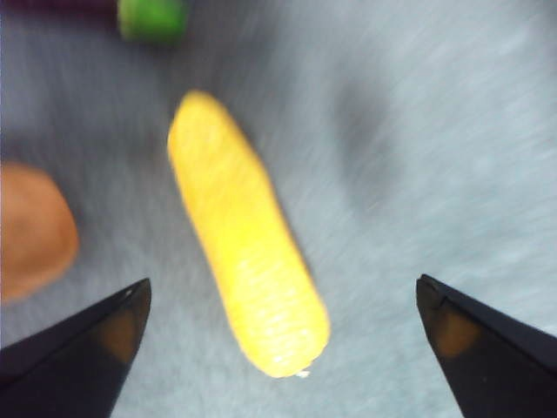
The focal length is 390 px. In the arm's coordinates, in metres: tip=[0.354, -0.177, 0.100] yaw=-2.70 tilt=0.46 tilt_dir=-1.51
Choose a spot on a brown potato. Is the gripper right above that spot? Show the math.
Brown potato: pixel (30, 228)
Spot straight below the gripper: (269, 278)
Error right in the picture ≈ -0.090 m
Error up in the picture ≈ 0.022 m
Picture right, in the arm's axes = (cos(yaw), sin(yaw)) = (cos(-2.70), sin(-2.70)) = (-0.904, -0.427)
Picture up, in the arm's axes = (-sin(yaw), cos(yaw)) = (0.427, -0.904)
Move = error right × picture right + error up × picture up = -0.090 × (-0.904, -0.427) + 0.022 × (0.427, -0.904) = (0.091, 0.019) m
New position = tip + move = (0.354, -0.177) + (0.091, 0.019) = (0.445, -0.158) m
Distance to move = √(0.091² + 0.019²) = 0.093 m
Lined up (within 0.02 m)? 0.093 ≥ 0.02, so no
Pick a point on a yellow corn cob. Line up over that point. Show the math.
Yellow corn cob: pixel (248, 235)
Spot straight below the gripper: (269, 278)
Error right in the picture ≈ -0.009 m
Error up in the picture ≈ 0.019 m
Picture right, in the arm's axes = (cos(yaw), sin(yaw)) = (cos(-2.70), sin(-2.70)) = (-0.904, -0.427)
Picture up, in the arm's axes = (-sin(yaw), cos(yaw)) = (0.427, -0.904)
Move = error right × picture right + error up × picture up = -0.009 × (-0.904, -0.427) + 0.019 × (0.427, -0.904) = (0.016, -0.013) m
New position = tip + move = (0.354, -0.177) + (0.016, -0.013) = (0.370, -0.190) m
Distance to move = √(0.016² + (-0.013)²) = 0.021 m
Lined up to begin with (within 0.02 m)? 0.021 ≥ 0.02, so no
